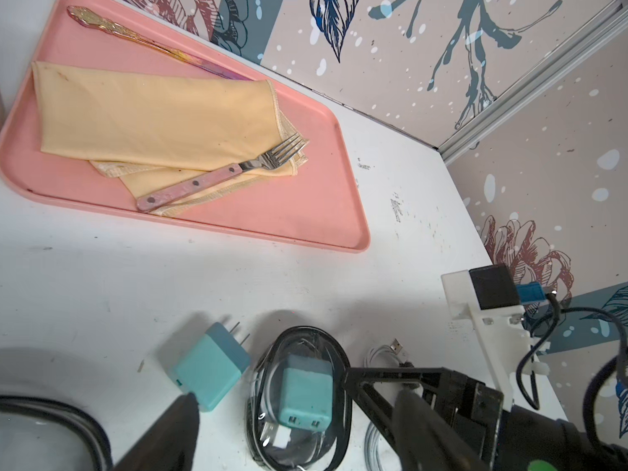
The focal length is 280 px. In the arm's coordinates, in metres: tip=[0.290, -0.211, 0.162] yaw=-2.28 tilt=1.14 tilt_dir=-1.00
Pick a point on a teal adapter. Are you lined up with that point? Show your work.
Teal adapter: at (307, 381)
Going straight down, the gripper lands at: (182, 428)
Gap right in the image ≈ 0.079 m
Gap up in the image ≈ 0.029 m
Image right, in the arm's axes = (cos(yaw), sin(yaw)) = (cos(-2.28), sin(-2.28)) = (-0.651, -0.759)
Image up, in the arm's axes = (-sin(yaw), cos(yaw)) = (0.759, -0.651)
Move = gap right × image right + gap up × image up = 0.079 × (-0.651, -0.759) + 0.029 × (0.759, -0.651) = (-0.029, -0.079) m
Goal = tip + move = (0.290, -0.211) + (-0.029, -0.079) = (0.261, -0.290) m
Length of the move = √((-0.029)² + (-0.079)²) = 0.084 m
Lined up (within 0.02 m)? 0.084 ≥ 0.02, so no
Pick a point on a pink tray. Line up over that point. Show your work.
Pink tray: at (304, 208)
Going straight down, the gripper lands at: (182, 428)
Gap right in the image ≈ 0.102 m
Gap up in the image ≈ 0.230 m
Image right, in the arm's axes = (cos(yaw), sin(yaw)) = (cos(-2.28), sin(-2.28)) = (-0.651, -0.759)
Image up, in the arm's axes = (-sin(yaw), cos(yaw)) = (0.759, -0.651)
Move = gap right × image right + gap up × image up = 0.102 × (-0.651, -0.759) + 0.230 × (0.759, -0.651) = (0.108, -0.227) m
Goal = tip + move = (0.290, -0.211) + (0.108, -0.227) = (0.398, -0.438) m
Length of the move = √(0.108² + (-0.227)²) = 0.251 m
Lined up already (within 0.02 m)? 0.251 ≥ 0.02, so no
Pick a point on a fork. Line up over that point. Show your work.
Fork: at (279, 154)
Going straight down, the gripper lands at: (182, 428)
Gap right in the image ≈ 0.055 m
Gap up in the image ≈ 0.286 m
Image right, in the arm's axes = (cos(yaw), sin(yaw)) = (cos(-2.28), sin(-2.28)) = (-0.651, -0.759)
Image up, in the arm's axes = (-sin(yaw), cos(yaw)) = (0.759, -0.651)
Move = gap right × image right + gap up × image up = 0.055 × (-0.651, -0.759) + 0.286 × (0.759, -0.651) = (0.181, -0.228) m
Goal = tip + move = (0.290, -0.211) + (0.181, -0.228) = (0.471, -0.439) m
Length of the move = √(0.181² + (-0.228)²) = 0.291 m
Lined up already (within 0.02 m)? 0.291 ≥ 0.02, so no
